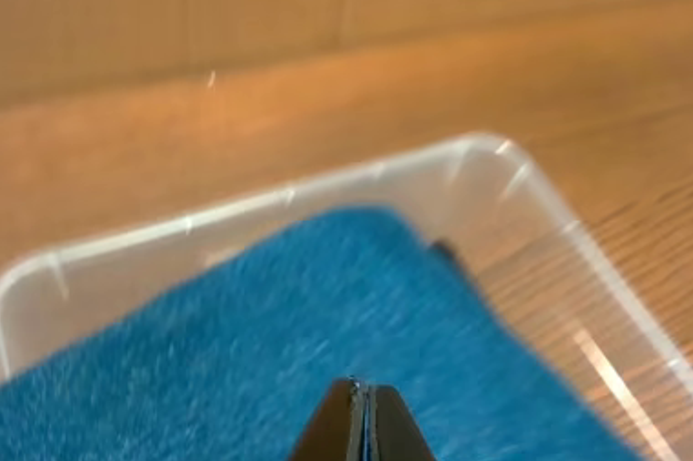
The Euclidean distance from the gripper fingertips to the blue cloth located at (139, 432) is 16cm.
